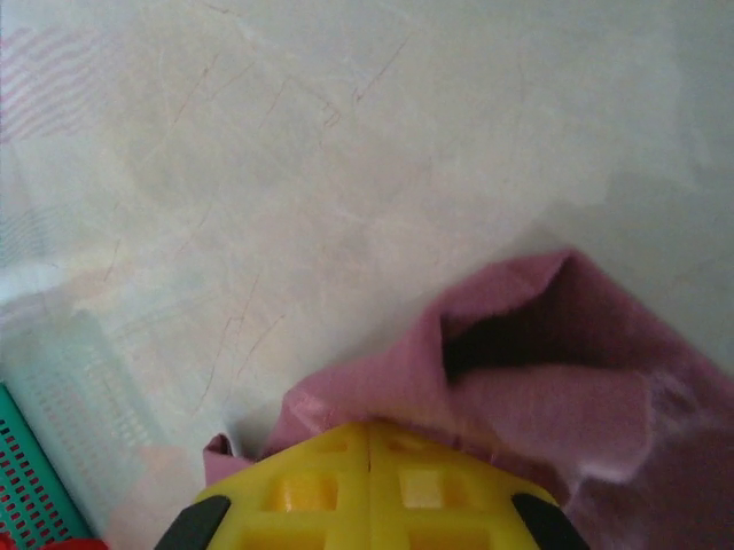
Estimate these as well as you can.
Input: From where the camera stands, is the spot at pixel (692, 292) or the spot at pixel (306, 361) closer?
Output: The spot at pixel (692, 292).
Input: If I'm looking through this camera, how far away is the spot at pixel (616, 355)? Measure in millimetres.
Output: 65 mm.
Input: Which is further into the scene, the spot at pixel (337, 411) or the spot at pixel (473, 275)?
Output: The spot at pixel (337, 411).
Input: Can you tell how far the spot at pixel (396, 354) is from the camera? Measure in millimetres.
Output: 86 mm.
Input: Depth of the spot at pixel (579, 425) from the viewer? Measure in millimetres.
Output: 67 mm.
